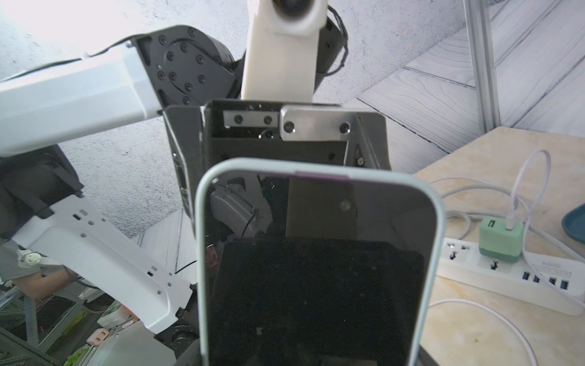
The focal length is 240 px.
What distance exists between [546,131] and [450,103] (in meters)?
0.20

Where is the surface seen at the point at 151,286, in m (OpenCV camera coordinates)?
(-0.181, 0.126, 0.310)

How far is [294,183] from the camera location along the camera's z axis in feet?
0.20

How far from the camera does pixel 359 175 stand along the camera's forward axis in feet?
0.20

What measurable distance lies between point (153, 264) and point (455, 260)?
41.7 centimetres

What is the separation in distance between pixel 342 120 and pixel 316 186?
0.308 ft

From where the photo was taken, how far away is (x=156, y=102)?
0.23 m

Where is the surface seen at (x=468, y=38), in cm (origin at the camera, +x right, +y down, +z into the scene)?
(41.0, -30.8, 55.7)

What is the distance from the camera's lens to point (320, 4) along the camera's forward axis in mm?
130

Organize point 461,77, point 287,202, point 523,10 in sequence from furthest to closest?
point 461,77 > point 523,10 > point 287,202

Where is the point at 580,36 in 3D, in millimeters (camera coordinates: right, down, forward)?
(507, -238, 413)

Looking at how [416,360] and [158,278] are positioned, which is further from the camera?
[158,278]

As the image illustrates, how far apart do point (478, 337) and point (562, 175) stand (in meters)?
0.30

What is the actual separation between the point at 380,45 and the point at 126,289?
2.093 feet

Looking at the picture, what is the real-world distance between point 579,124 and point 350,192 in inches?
25.98

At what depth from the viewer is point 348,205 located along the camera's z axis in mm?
62

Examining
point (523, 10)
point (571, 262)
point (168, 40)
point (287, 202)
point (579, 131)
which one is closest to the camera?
point (287, 202)

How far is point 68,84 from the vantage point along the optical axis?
224mm

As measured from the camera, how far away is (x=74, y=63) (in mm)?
227

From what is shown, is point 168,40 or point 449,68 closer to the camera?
point 168,40

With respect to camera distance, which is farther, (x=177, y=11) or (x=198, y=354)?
(x=177, y=11)

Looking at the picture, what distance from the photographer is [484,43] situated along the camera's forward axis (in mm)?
540

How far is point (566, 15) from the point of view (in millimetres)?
425
